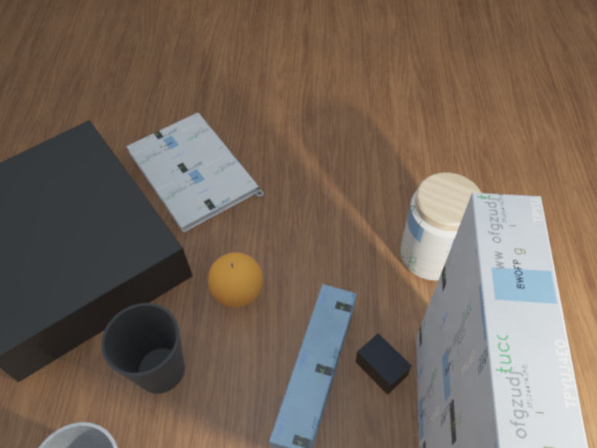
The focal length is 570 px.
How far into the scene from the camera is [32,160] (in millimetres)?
734

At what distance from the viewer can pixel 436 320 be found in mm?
540

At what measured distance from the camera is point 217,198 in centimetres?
76.5

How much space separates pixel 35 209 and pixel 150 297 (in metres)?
0.176

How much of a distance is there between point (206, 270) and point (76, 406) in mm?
213

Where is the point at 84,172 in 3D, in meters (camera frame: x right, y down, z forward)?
(-0.271, -0.066, 0.721)

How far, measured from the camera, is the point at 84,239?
664 millimetres

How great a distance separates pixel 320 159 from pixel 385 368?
0.330 m

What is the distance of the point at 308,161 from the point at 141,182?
0.777ft

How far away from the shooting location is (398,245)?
2.397 feet

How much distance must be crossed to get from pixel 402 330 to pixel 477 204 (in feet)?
0.921

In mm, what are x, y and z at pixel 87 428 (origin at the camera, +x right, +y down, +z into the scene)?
(-202, 196, 542)

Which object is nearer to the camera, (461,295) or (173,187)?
(461,295)

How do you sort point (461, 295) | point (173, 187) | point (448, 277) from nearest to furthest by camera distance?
point (461, 295) < point (448, 277) < point (173, 187)

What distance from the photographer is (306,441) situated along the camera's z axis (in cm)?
56.4

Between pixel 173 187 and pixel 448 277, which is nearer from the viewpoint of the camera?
pixel 448 277

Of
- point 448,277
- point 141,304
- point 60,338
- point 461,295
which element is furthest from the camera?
point 60,338

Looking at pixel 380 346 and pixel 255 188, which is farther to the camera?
pixel 255 188

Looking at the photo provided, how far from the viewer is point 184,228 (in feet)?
2.454

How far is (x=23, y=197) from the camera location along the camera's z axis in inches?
27.58

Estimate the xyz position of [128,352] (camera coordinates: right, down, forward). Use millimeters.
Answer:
(-185, 140, 617)

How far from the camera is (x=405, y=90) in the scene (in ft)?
2.922

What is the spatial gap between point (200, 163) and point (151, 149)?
0.252 feet
